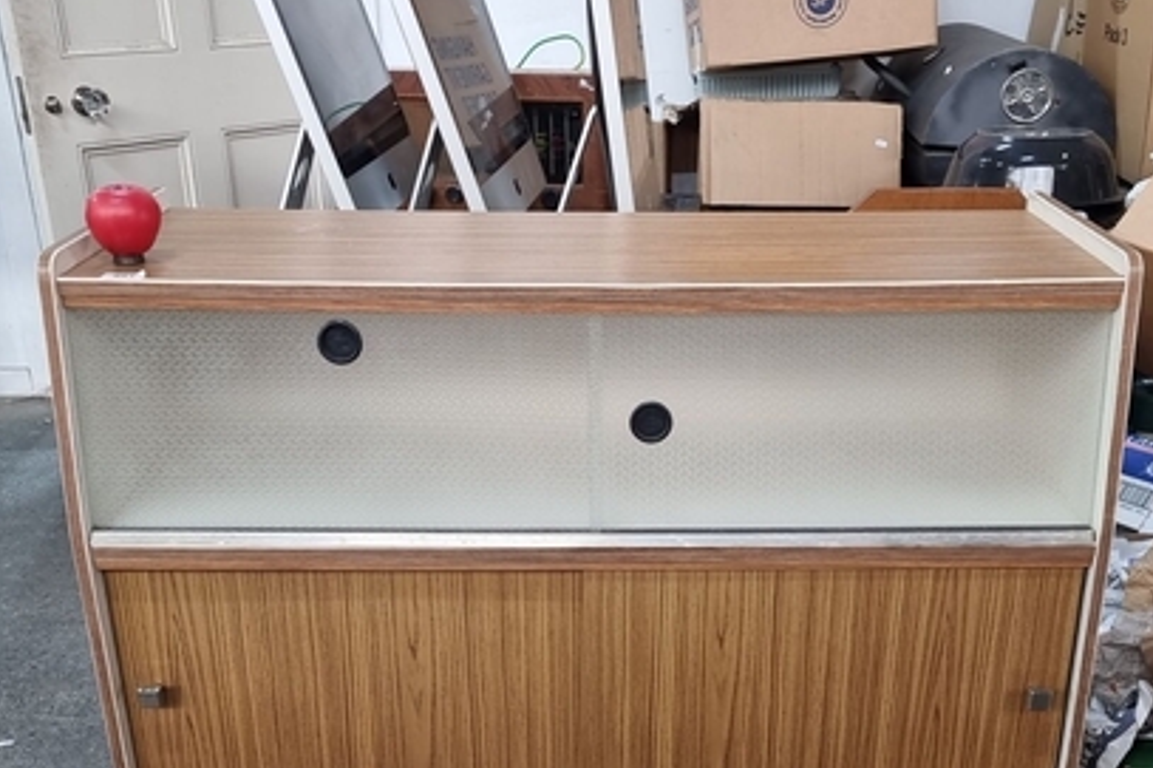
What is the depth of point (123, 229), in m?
1.206
